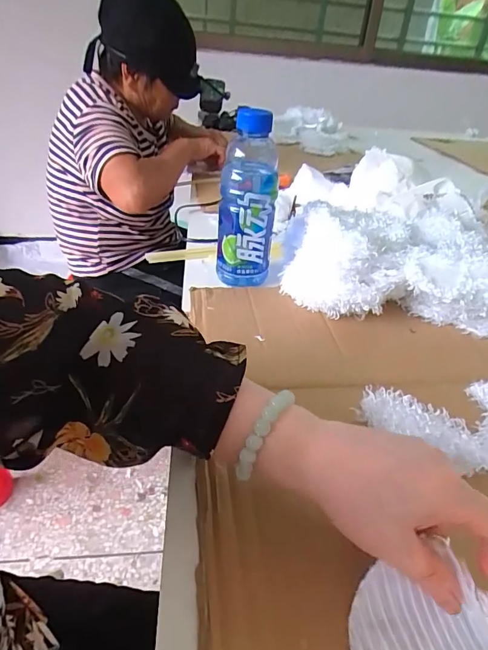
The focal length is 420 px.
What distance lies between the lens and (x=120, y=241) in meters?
1.024

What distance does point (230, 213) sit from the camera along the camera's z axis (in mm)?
512

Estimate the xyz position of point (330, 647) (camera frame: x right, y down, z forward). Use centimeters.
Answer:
(4.8, 17.8, 23.1)

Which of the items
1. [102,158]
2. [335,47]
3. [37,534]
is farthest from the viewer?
[335,47]

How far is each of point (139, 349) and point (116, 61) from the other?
34.93 inches

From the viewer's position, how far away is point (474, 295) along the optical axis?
0.467 m

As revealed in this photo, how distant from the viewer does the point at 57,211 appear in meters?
1.002

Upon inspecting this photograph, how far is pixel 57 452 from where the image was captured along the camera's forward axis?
125.9 centimetres

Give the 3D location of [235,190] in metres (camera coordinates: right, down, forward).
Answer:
(-0.011, -0.161, 0.500)

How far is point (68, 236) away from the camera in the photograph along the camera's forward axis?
1023mm

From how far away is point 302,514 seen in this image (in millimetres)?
299

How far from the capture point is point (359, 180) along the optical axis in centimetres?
80.8

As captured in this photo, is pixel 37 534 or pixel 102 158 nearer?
pixel 102 158

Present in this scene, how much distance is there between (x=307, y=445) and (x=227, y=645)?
117mm

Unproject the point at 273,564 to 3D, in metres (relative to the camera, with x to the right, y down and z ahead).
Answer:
(0.019, 0.155, 0.271)

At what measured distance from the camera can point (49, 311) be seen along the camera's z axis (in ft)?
0.807

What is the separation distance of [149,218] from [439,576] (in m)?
0.921

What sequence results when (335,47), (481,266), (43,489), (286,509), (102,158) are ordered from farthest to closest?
(335,47) → (43,489) → (102,158) → (481,266) → (286,509)

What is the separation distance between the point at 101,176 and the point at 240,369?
67.2cm

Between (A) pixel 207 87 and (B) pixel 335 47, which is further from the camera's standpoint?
(B) pixel 335 47

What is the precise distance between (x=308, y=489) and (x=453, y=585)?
9.6 centimetres

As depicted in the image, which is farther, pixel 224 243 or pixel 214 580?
pixel 224 243

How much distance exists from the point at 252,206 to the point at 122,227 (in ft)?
1.902
